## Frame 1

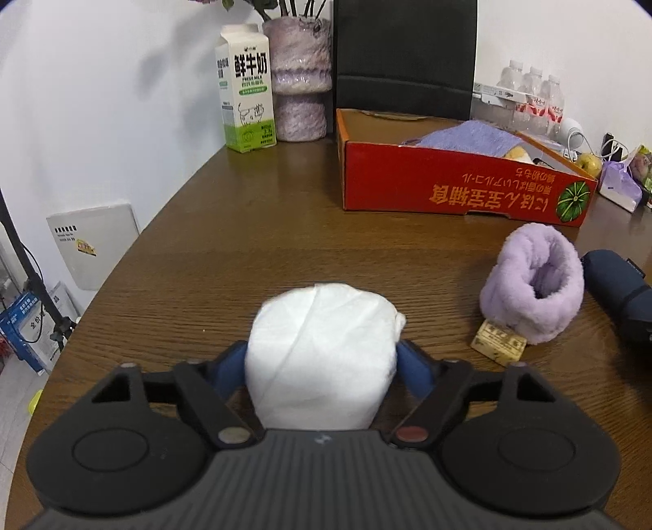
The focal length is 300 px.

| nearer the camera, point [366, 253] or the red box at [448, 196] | Point [366, 253] |
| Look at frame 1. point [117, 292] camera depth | 20.8 cm |
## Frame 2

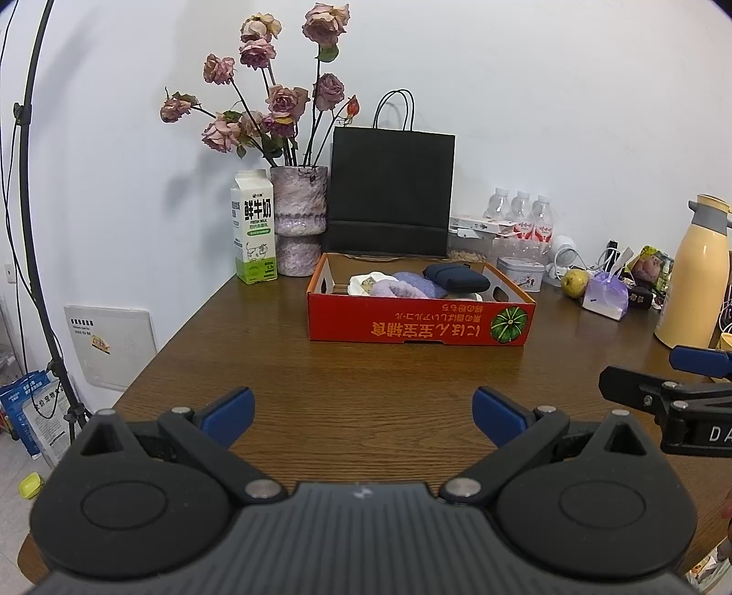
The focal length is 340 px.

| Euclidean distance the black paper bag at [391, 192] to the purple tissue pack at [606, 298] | 52.4 cm |
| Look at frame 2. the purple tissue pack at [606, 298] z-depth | 60.8 cm |
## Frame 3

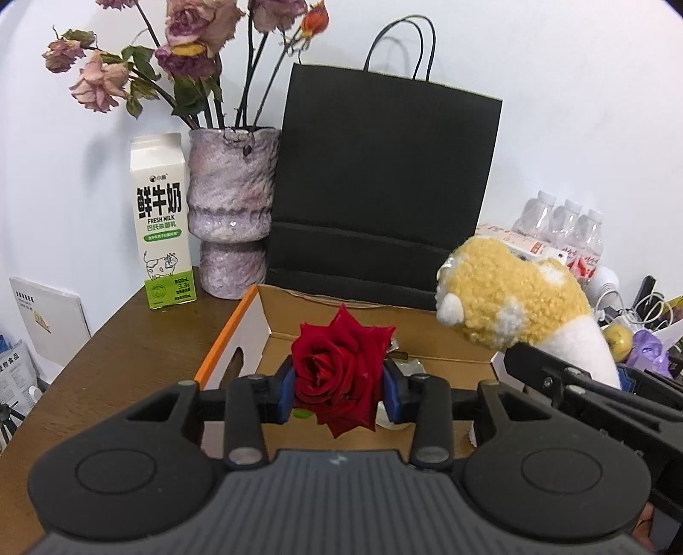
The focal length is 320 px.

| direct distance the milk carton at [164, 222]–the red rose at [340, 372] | 34.3 cm |
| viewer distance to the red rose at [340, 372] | 12.3 cm |
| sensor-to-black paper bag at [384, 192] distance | 36.6 cm |
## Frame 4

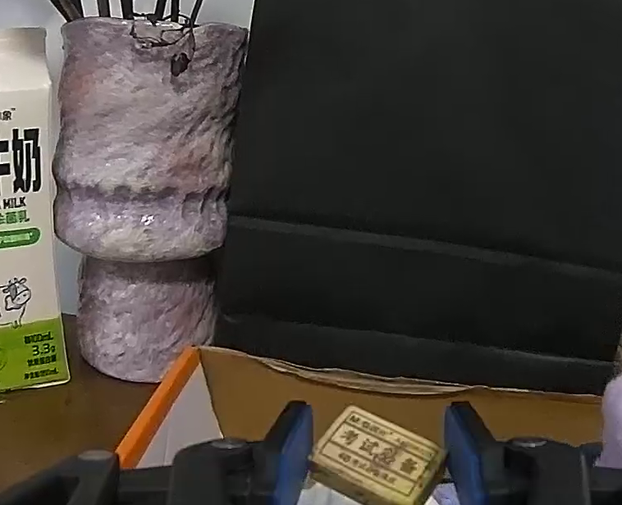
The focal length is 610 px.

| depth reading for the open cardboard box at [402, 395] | 31.5 cm |
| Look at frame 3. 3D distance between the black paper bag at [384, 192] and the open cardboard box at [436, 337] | 18.5 cm |
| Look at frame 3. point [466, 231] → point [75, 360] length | 51.3 cm |
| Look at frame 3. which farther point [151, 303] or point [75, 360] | Point [151, 303] |
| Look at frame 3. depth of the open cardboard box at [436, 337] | 37.2 cm |
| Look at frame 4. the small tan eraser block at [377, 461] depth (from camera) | 13.3 cm |
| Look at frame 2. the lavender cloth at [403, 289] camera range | 49.2 cm |
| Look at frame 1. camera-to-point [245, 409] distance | 13.8 cm |
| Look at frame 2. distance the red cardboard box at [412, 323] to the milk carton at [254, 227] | 39.0 cm |
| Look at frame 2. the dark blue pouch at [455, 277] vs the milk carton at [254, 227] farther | The milk carton |
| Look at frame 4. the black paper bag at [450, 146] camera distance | 34.3 cm |
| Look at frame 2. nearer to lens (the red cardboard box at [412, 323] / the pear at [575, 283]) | The red cardboard box |
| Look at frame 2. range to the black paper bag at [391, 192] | 68.1 cm |
